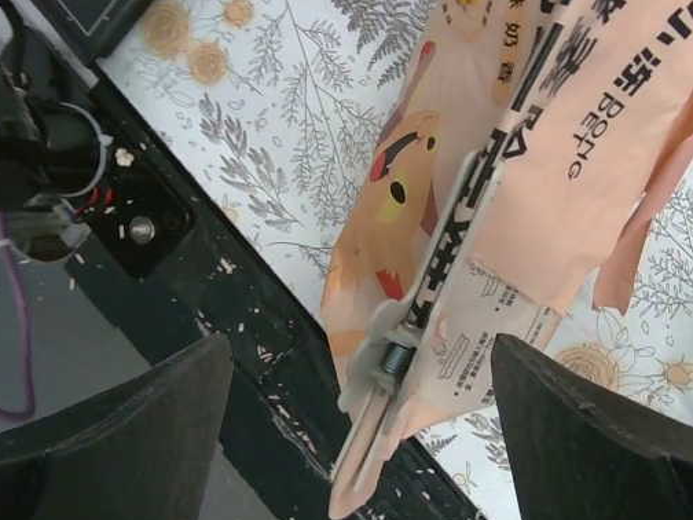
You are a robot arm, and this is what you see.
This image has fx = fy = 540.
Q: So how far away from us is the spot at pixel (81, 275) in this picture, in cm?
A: About 42.0 cm
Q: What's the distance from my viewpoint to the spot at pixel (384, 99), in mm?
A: About 340 mm
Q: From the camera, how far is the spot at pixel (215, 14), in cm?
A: About 36.8 cm
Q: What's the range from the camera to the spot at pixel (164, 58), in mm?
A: About 382 mm
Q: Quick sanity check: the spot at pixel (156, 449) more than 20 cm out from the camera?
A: No
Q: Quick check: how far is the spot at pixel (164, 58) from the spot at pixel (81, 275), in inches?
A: About 6.9 in
